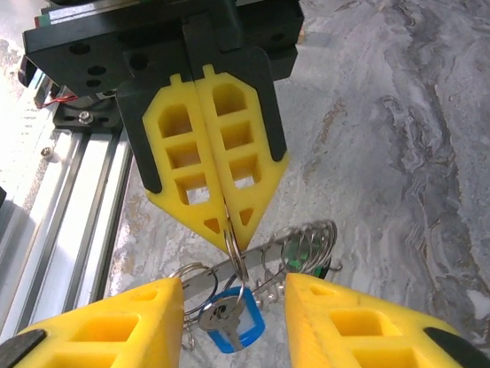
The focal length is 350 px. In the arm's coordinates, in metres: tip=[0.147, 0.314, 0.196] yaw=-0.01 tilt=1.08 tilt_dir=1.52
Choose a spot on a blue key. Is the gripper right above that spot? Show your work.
Blue key: pixel (234, 323)
Where the gripper would land: (227, 325)
Offset right in the picture: about 0.003 m
Offset up in the picture: about 0.001 m
Picture right, in the arm's axes = (cos(yaw), sin(yaw)) = (cos(-0.01), sin(-0.01)) = (1.000, -0.010)
Picture up, in the arm's axes = (-sin(yaw), cos(yaw)) = (0.010, 1.000)
Move = offset right * picture right + offset up * picture up = 0.003 * (1.000, -0.010) + 0.001 * (0.010, 1.000) = (0.003, 0.001) m
Goal = tip + move = (0.147, 0.314) + (0.003, 0.001) = (0.150, 0.315) m
Length of the move = sqrt(0.003^2 + 0.001^2) = 0.003 m
Lined up (within 0.02 m)? 0.003 < 0.02, so yes
